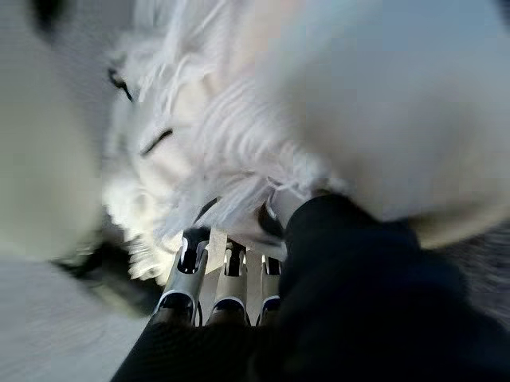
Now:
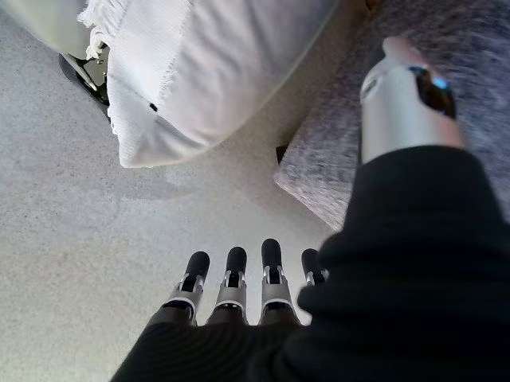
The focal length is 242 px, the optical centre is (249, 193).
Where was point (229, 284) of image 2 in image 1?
on the gripper
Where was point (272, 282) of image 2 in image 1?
on the gripper
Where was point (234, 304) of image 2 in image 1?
on the gripper
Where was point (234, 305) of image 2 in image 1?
on the gripper
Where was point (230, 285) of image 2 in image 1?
on the gripper
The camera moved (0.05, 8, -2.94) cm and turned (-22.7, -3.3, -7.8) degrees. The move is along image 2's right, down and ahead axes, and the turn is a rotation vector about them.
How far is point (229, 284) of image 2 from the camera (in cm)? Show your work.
In image 1: it moves with the camera, so can't triangulate
Depth by eye: about 11.4 cm
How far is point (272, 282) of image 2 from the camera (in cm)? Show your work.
In image 1: it moves with the camera, so can't triangulate
Depth by eye: about 11.1 cm
